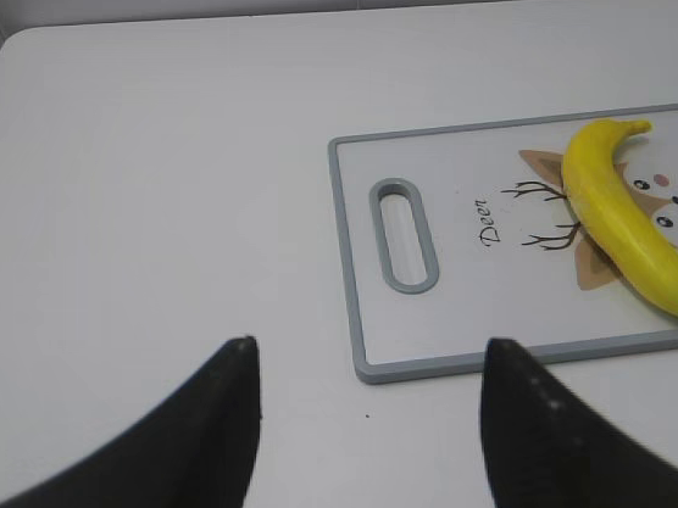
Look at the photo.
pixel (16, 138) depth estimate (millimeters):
533
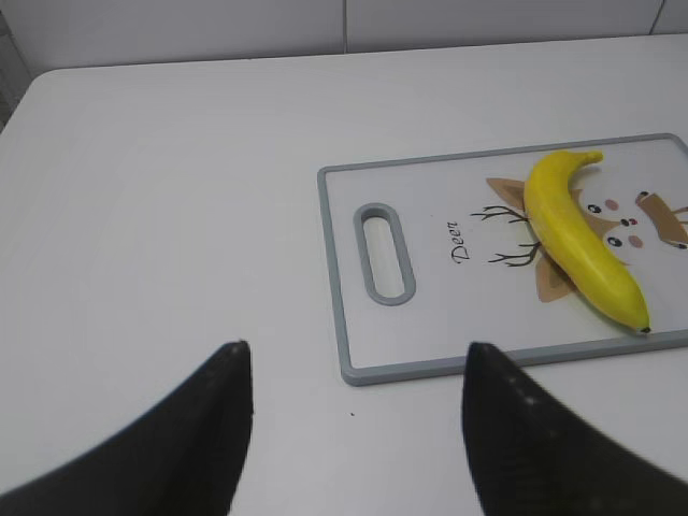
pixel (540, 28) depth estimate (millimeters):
674
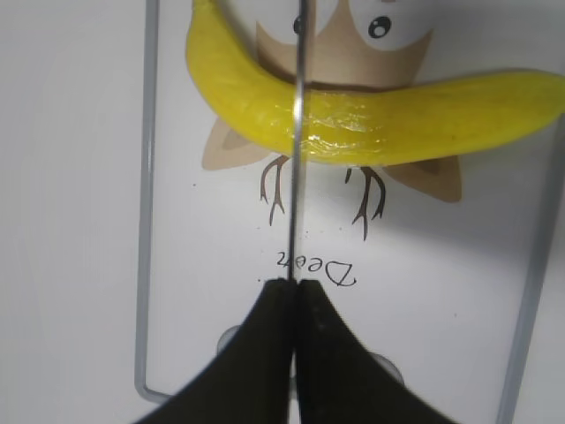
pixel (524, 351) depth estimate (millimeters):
223
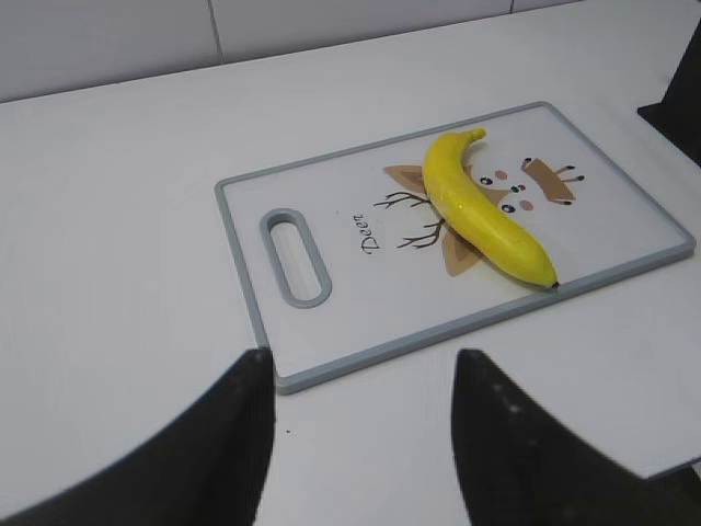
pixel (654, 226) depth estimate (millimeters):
459
